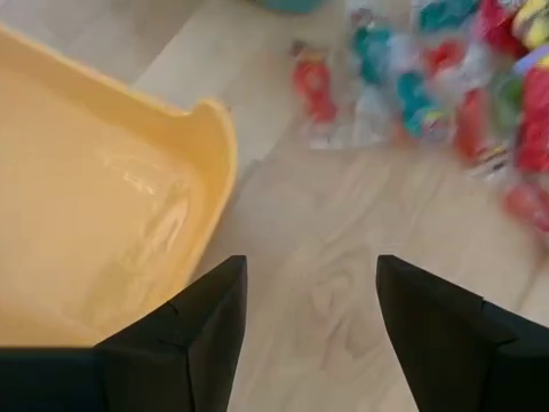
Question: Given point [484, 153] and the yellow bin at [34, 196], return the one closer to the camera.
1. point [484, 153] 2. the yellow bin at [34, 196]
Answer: 2

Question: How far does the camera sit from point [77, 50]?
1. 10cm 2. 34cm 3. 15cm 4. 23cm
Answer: 4

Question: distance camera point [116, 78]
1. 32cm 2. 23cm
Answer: 2

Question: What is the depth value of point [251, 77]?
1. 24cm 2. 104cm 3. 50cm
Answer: 1

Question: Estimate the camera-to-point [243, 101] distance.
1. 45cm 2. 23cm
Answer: 2

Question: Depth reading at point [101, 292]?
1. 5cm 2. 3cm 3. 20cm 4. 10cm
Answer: 3

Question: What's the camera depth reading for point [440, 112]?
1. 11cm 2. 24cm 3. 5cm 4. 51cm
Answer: 2

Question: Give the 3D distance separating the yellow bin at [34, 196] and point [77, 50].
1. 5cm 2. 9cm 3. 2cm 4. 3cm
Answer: 2

